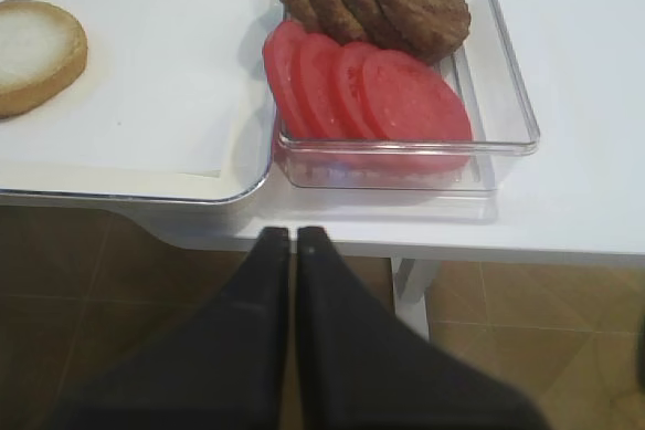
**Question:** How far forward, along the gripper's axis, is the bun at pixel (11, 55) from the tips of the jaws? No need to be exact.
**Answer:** 0.24 meters

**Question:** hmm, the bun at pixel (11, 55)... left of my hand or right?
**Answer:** left

